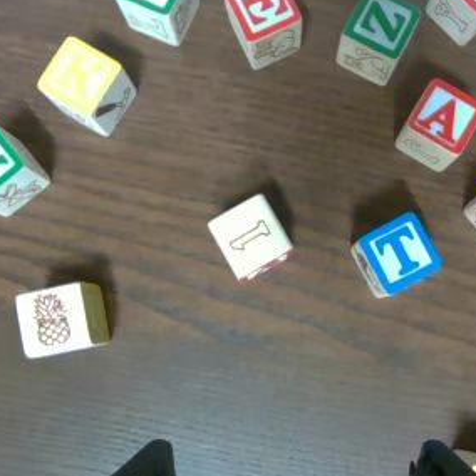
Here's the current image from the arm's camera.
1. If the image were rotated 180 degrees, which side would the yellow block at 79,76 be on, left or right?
right
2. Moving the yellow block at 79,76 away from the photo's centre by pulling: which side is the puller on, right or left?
left
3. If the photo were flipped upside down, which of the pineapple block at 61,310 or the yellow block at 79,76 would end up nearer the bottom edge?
the yellow block
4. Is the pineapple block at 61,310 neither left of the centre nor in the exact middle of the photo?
no
